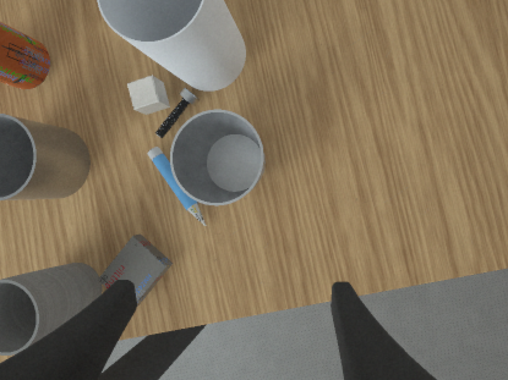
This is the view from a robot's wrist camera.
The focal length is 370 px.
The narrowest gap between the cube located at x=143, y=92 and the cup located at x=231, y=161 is 6.5 centimetres.
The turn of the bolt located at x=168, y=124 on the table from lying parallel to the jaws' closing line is 50 deg.
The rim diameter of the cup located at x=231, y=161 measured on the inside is 9.1 centimetres.
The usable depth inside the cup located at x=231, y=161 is 7.6 centimetres.
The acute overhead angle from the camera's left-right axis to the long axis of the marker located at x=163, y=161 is 54 deg.
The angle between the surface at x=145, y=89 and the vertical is 90 deg.
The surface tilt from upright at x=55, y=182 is 0 deg.
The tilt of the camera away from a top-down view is 11 deg.
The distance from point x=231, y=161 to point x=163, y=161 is 8.1 centimetres.
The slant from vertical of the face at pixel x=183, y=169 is 8 deg.
